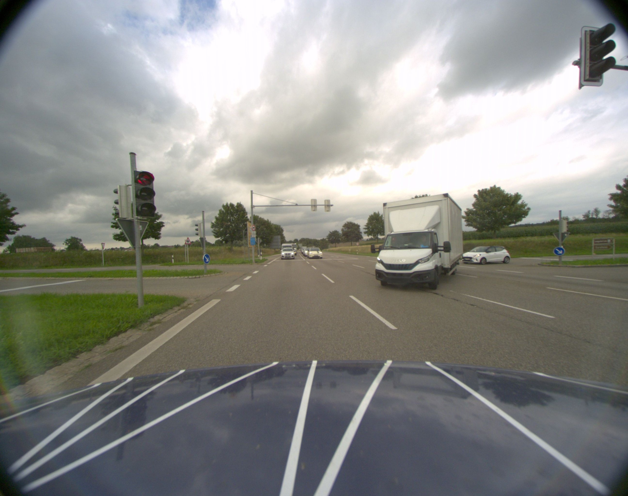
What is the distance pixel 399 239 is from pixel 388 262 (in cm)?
233

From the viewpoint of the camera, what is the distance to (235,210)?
146ft

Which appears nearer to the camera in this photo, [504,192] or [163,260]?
[163,260]

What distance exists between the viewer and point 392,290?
8250mm

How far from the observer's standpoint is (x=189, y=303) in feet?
22.4

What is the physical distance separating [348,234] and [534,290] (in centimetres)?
7245

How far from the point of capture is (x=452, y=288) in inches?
334

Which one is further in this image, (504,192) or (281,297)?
(504,192)

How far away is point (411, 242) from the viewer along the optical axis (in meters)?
9.52

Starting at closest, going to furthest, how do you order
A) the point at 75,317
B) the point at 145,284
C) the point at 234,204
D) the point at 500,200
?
the point at 75,317
the point at 145,284
the point at 500,200
the point at 234,204

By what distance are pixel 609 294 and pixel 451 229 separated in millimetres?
4916

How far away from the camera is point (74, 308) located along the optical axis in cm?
551

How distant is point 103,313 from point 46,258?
34851mm

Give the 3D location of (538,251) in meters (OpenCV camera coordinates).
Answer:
(27.28, 0.09, 26.88)

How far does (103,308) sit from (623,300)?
14174mm

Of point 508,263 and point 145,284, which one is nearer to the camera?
point 145,284

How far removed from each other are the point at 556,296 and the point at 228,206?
4642cm

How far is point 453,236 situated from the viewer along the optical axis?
32.0 ft

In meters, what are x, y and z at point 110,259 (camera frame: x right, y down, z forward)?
(-26.57, 1.22, 28.57)

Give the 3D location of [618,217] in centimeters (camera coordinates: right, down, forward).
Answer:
(4593, -504, 3343)

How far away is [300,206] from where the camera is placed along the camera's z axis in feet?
77.4

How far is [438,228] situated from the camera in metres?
9.06

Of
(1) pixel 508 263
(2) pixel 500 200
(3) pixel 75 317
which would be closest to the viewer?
(3) pixel 75 317
